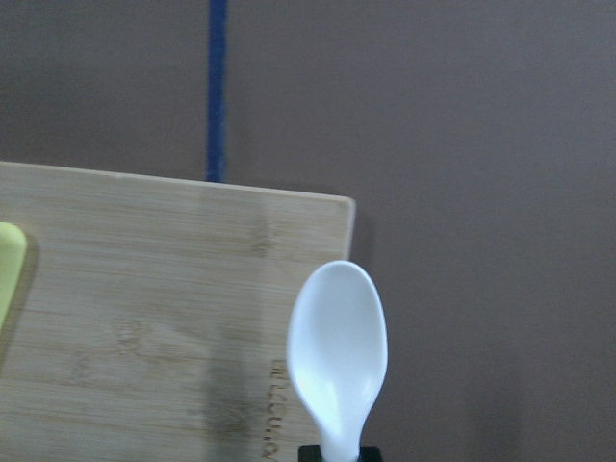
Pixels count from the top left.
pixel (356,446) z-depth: 0.143 metres
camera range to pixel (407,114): 0.262 metres
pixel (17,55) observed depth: 0.263 metres
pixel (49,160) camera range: 0.266 metres
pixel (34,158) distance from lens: 0.266 metres
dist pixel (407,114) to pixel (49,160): 0.214 metres
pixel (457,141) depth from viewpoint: 0.262 metres
